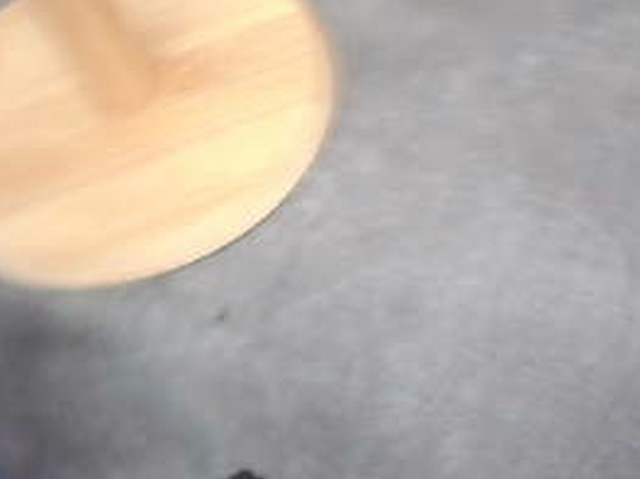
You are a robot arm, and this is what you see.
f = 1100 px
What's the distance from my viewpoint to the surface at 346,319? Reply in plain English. That's 359 millimetres.
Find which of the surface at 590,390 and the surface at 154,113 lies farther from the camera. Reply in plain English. The surface at 154,113, by depth.
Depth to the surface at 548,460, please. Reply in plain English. I'd estimate 316 millimetres.
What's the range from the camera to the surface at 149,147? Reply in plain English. I'd estimate 401 millimetres.
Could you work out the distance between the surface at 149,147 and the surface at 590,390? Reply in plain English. They're about 177 millimetres apart.
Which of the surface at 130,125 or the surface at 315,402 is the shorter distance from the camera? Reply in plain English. Closer: the surface at 315,402
